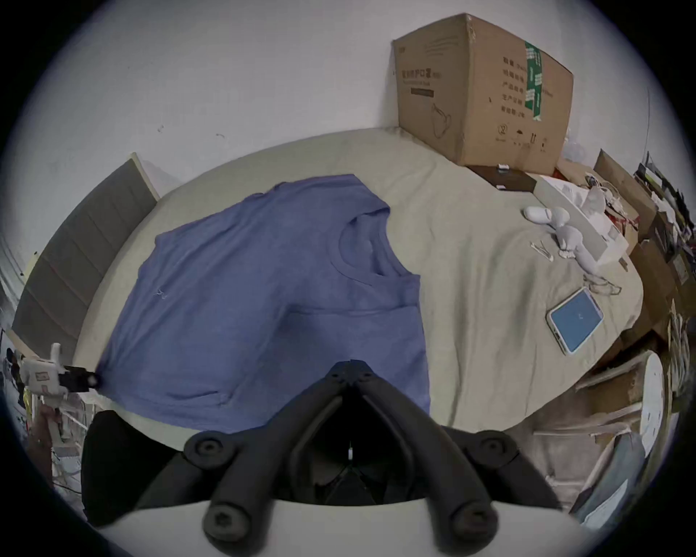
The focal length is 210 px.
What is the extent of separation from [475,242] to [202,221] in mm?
639

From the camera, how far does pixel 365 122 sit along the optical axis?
865mm

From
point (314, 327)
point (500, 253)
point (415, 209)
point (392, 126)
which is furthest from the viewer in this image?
point (392, 126)

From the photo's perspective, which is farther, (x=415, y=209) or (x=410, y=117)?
(x=410, y=117)

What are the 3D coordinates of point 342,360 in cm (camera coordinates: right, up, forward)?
(-0.6, -8.9, 21.5)

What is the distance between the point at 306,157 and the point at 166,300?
24.60 inches

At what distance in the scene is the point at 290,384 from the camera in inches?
7.98

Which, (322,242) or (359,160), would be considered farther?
(359,160)

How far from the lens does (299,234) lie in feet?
1.139

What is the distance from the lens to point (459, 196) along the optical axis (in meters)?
0.390

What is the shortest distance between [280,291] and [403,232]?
21.6cm

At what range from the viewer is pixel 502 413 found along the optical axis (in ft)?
0.490

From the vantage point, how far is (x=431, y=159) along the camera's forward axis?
53.4 centimetres

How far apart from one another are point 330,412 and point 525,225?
1.587 ft

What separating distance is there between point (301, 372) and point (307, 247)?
0.640ft

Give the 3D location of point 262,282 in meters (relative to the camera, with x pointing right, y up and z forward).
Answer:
(-0.129, -0.005, 0.295)

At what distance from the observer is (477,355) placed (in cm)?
19.5

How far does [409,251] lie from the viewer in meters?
0.300

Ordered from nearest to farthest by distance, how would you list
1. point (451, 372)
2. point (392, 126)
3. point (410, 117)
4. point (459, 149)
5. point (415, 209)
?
point (451, 372)
point (415, 209)
point (459, 149)
point (410, 117)
point (392, 126)

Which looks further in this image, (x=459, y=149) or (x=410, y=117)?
(x=410, y=117)

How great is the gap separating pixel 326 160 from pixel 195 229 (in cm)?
44.8

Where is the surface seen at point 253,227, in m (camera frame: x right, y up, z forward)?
(-0.192, 0.104, 0.381)

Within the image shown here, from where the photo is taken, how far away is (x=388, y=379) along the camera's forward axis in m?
0.195
